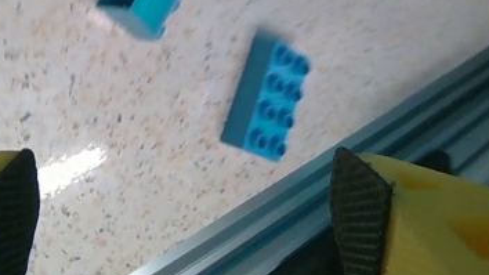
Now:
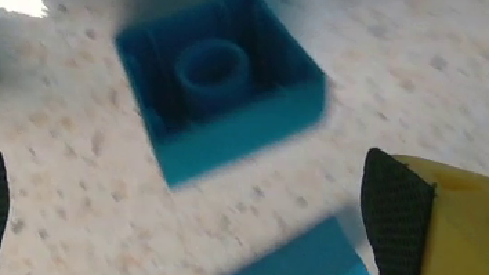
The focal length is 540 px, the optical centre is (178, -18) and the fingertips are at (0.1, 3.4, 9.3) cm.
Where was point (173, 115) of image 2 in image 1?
[122, 5]
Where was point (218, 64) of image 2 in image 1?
out of view
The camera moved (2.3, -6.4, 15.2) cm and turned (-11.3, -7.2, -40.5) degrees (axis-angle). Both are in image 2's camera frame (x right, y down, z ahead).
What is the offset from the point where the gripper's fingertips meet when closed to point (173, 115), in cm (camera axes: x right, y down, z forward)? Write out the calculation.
Same point in image 1: (122, 5)
Lens distortion: small
With the camera's turn undone = (122, 5) rotated by (11.3, 7.2, 40.5) degrees = (219, -113)
Disparity in y = -113 - 115 = -228 px
Pixels from centre = -113 - (-18) = -95 px
Depth = (focal length × move down - pixels from centre × move ahead) / disparity = (540 × (-6.4) - (-95) × 15.2) / (-228) = (-3456 - (-1444)) / (-228) = -2012 / (-228) = 8.8 cm
Right of the camera = (x - centre x) × depth / focal length = (173 - 178) × 8.8 / 540 = -0.1 cm
Down from the camera = (y - centre y) × depth / focal length = (115 - (-18)) × 8.8 / 540 = 2.2 cm
Offset = (right, down, depth) - fingertips = (-0.1, 2.2, 8.8) - (0.1, 3.4, 9.3) = (-0.2, -1.2, -0.5) cm
Would the fingertips close on that exact spot? maybe
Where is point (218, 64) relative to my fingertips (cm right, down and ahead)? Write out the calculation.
Same point in image 1: out of view, so can't triangulate
Depth ≈ 10.3 cm
Right of the camera = (x - centre x) × depth / focal length = (218 - 178) × 10.3 / 540 = 0.8 cm
Down from the camera = (y - centre y) × depth / focal length = (64 - (-18)) × 10.3 / 540 = 1.6 cm
Offset = (right, down, depth) - fingertips = (0.8, 1.6, 10.3) - (0.1, 3.4, 9.3) = (0.7, -1.8, 1.0) cm
Would the fingertips close on that exact spot? no
